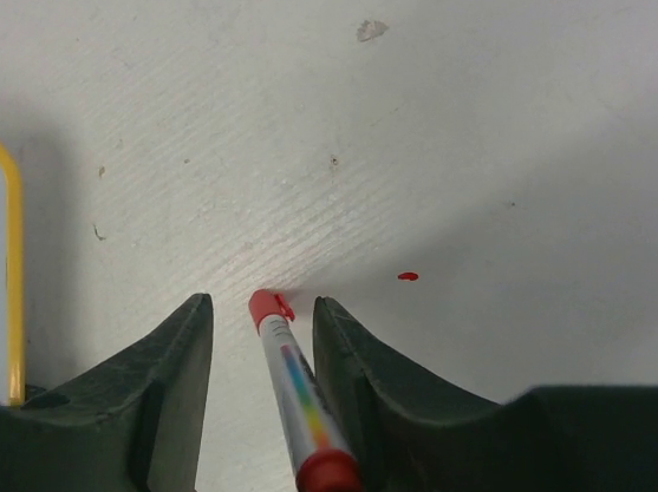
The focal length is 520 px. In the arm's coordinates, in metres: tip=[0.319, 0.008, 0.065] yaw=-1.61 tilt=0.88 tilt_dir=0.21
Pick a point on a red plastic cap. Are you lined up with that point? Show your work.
Red plastic cap: pixel (329, 483)
Going straight down, the gripper lands at: (307, 284)
Error right in the picture ≈ 0.031 m
Error up in the picture ≈ -0.018 m
Picture right, in the arm's axes = (cos(yaw), sin(yaw)) = (cos(-1.61), sin(-1.61)) = (-0.039, -0.999)
Picture up, in the arm's axes = (-sin(yaw), cos(yaw)) = (0.999, -0.039)
Move = error right · picture right + error up · picture up = 0.031 · (-0.039, -0.999) + (-0.018) · (0.999, -0.039) = (-0.019, -0.030) m
Target = tip + move = (0.319, 0.008) + (-0.019, -0.030) = (0.300, -0.022) m
Distance to move = √((-0.019)² + (-0.030)²) = 0.036 m
Lined up (within 0.02 m)? 0.036 ≥ 0.02, so no
